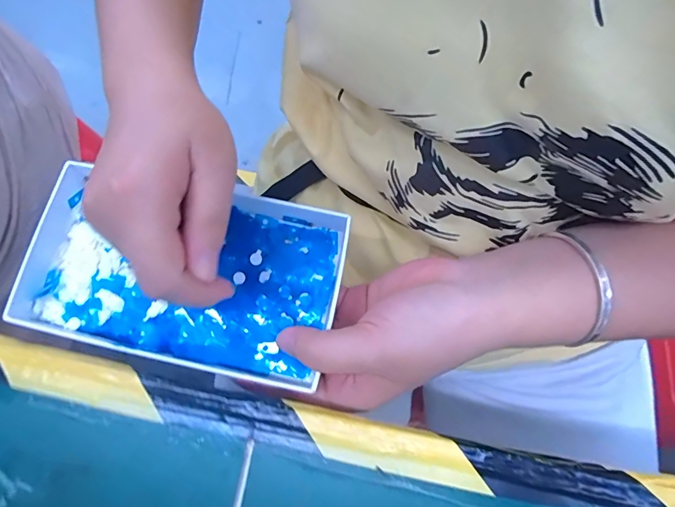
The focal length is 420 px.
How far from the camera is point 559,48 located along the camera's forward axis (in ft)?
0.560

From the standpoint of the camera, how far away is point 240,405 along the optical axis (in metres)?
0.194

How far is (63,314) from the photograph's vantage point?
0.758 ft

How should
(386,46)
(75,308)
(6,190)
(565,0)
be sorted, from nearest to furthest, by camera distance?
1. (565,0)
2. (386,46)
3. (75,308)
4. (6,190)

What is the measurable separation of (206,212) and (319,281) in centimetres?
8.9

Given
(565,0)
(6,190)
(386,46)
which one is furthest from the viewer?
(6,190)

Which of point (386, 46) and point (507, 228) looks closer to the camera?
point (386, 46)

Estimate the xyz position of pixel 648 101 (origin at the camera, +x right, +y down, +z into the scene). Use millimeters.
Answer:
(113, -55, 164)

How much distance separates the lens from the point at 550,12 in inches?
6.50

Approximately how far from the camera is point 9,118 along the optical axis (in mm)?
424

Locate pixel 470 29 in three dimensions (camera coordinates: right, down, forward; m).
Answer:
(0.054, -0.092, 0.178)

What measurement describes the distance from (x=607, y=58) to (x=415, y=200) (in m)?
0.120

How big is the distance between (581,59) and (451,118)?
0.177 feet

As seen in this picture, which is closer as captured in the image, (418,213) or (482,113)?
(482,113)

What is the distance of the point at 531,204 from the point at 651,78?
0.096m

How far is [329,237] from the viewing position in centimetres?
25.8

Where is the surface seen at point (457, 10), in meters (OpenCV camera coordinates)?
(0.048, -0.098, 0.175)

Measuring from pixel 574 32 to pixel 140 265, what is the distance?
188mm

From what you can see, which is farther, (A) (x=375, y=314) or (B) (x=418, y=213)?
(B) (x=418, y=213)

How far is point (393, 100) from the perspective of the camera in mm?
208

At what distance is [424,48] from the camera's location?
187mm

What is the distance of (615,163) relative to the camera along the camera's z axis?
0.189 meters

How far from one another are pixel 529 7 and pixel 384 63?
6.0 cm
